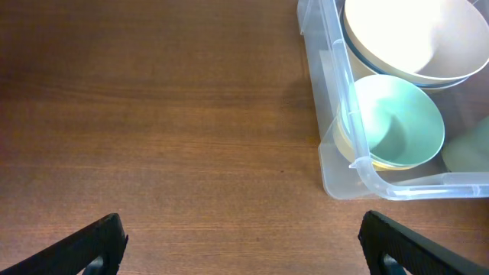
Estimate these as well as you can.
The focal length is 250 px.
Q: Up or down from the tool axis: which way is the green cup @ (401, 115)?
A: down
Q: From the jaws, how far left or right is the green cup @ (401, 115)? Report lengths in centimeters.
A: 20.9 to the right
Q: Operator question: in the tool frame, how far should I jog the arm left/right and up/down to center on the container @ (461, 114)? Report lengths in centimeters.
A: 33.4 to the right and 6.2 down
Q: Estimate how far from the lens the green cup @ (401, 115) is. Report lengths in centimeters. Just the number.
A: 32.8
